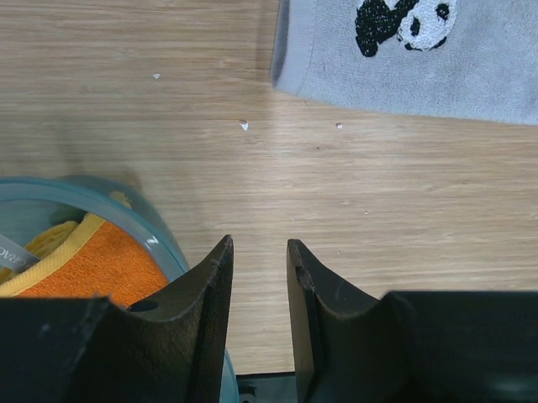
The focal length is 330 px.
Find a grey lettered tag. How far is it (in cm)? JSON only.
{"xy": [15, 258], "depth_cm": 18.4}
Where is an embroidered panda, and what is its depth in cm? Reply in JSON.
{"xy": [421, 24], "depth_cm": 19.9}
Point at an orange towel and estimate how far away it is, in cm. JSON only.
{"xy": [99, 260], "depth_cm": 20.6}
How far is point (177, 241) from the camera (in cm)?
26.3
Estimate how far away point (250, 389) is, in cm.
35.7
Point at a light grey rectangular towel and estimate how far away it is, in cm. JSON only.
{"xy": [435, 58], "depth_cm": 21.1}
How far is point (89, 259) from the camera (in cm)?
20.1
